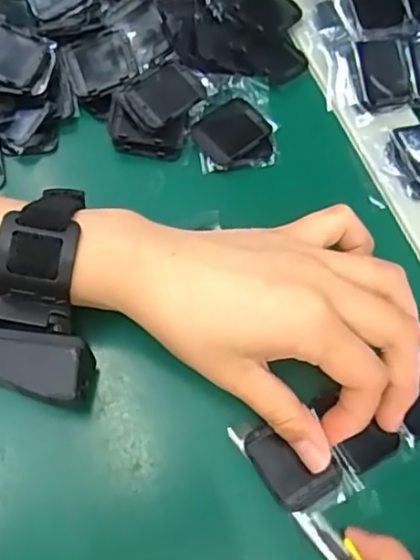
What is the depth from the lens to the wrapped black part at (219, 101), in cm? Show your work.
Opposite edges: (228, 76), (228, 171)
Real span across the line of sight ≈ 5.4 cm
Span in pixels = 171 - 76 = 95 px
Focal length ≈ 590 px
Depth = focal length × real span / span in pixels = 590 × 5.4 / 95 = 33.5 cm
